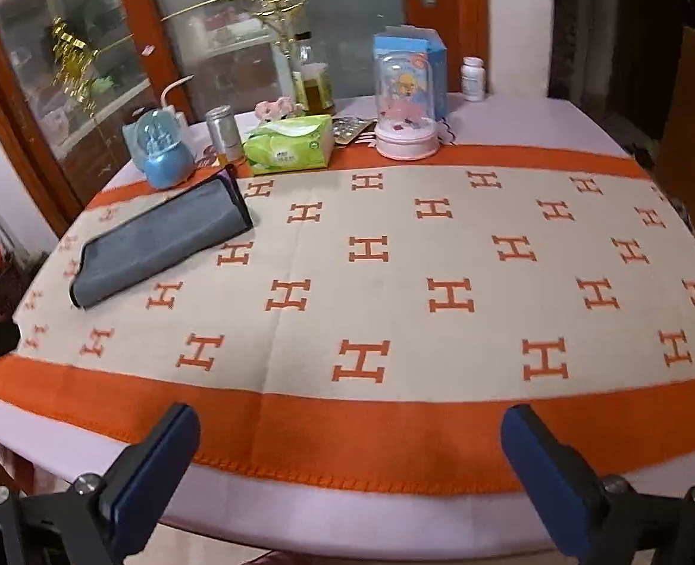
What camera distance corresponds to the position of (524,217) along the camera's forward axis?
0.437 m

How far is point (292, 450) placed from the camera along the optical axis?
0.280 meters

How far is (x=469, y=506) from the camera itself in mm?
228

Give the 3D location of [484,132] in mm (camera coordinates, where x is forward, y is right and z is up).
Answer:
(614, 257, 286)

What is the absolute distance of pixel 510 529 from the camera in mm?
210

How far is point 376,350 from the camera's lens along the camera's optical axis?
0.337 metres

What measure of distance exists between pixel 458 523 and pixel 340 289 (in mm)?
261

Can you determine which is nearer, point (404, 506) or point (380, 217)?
point (404, 506)

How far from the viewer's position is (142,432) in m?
0.303

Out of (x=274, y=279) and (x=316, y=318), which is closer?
(x=316, y=318)

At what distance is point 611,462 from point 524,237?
0.282 m

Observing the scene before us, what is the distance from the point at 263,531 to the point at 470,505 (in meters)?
0.165

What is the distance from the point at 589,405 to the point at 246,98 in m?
1.007

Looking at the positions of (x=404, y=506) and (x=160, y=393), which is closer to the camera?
(x=404, y=506)

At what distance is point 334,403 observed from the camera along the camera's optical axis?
306 millimetres

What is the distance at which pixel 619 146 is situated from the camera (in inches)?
21.83

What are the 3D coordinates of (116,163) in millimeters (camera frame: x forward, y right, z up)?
(1069, -827, 438)
